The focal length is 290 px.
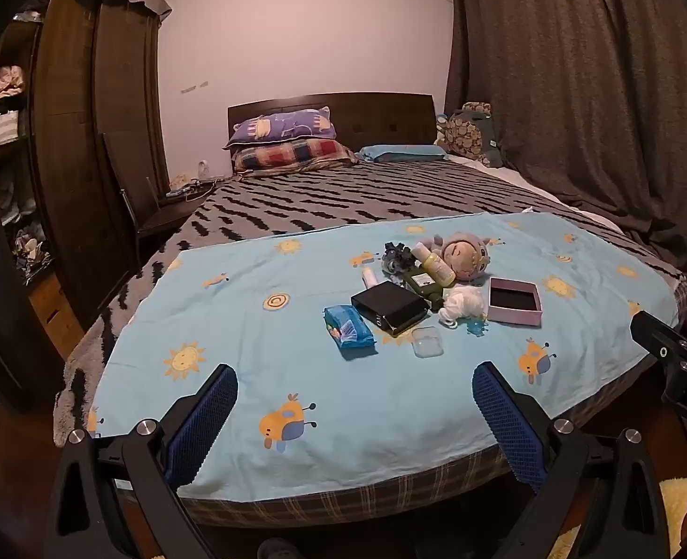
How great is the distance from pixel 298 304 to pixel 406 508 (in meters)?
0.325

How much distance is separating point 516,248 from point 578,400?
36.6 cm

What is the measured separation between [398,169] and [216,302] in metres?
1.261

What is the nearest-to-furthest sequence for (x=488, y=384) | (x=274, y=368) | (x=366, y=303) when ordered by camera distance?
(x=488, y=384) < (x=274, y=368) < (x=366, y=303)

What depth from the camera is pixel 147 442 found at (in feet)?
0.190

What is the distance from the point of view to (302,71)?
63.59 inches

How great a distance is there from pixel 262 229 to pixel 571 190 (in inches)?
51.35

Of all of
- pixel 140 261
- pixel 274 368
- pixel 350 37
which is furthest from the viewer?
pixel 350 37

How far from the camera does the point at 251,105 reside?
1.649 meters

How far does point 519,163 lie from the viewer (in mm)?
1314

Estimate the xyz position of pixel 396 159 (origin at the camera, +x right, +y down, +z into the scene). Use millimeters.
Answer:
(315, -731, 1634)

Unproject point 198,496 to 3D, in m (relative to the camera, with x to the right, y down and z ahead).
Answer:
(-0.146, 0.210, 0.197)

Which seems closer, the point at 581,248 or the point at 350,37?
the point at 581,248

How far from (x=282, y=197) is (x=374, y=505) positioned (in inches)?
41.76

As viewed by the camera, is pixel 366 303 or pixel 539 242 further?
pixel 539 242

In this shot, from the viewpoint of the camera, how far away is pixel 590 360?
0.876 feet

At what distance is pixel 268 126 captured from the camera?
1.457m

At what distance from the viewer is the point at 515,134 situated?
1276 mm

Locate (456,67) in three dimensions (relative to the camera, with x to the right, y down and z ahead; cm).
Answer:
(82.9, -161.9, 164.1)

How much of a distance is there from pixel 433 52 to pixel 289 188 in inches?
65.21

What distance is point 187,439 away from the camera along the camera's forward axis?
0.224ft

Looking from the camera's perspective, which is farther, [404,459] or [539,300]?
[539,300]

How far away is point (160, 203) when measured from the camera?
1.537 metres
